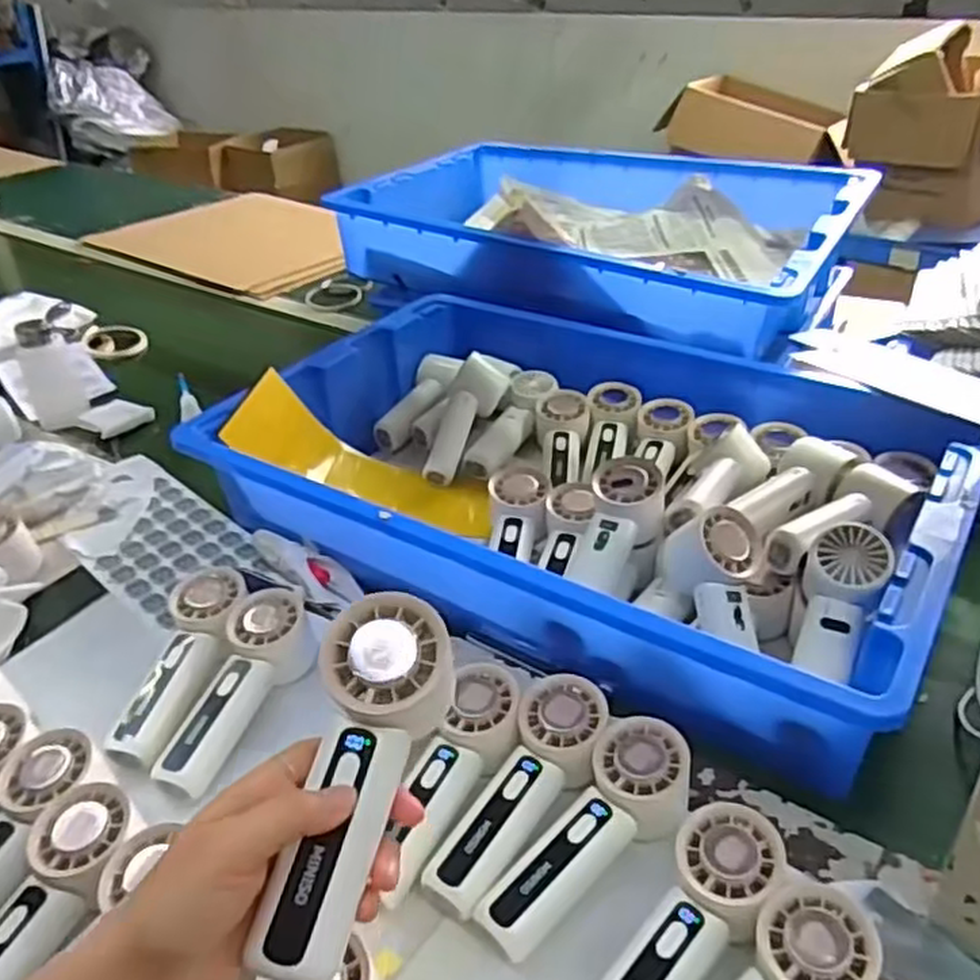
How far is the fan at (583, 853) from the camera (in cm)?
48.1
